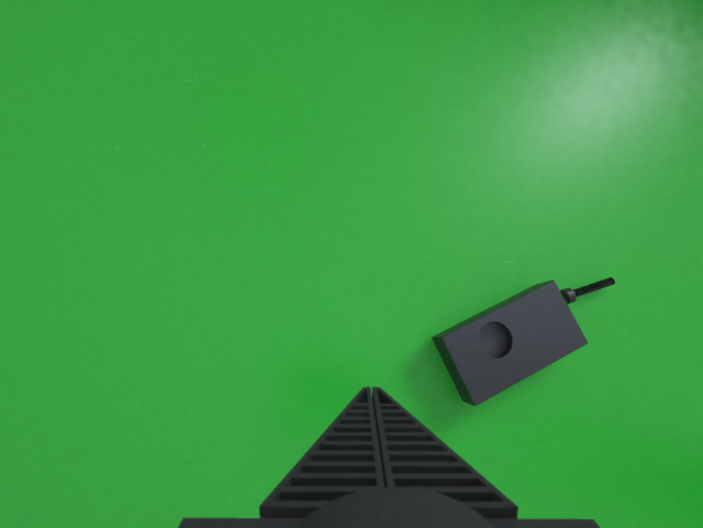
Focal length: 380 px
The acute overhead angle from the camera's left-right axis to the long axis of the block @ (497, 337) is 25°.
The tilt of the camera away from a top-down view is 13°.
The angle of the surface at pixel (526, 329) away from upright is 90°.
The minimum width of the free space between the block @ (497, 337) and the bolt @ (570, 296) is 1.0 cm.
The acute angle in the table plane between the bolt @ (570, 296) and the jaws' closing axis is 18°.
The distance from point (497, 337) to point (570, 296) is 6.6 cm.
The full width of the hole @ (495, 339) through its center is 2.4 cm.
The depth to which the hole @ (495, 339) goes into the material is 0.7 cm.
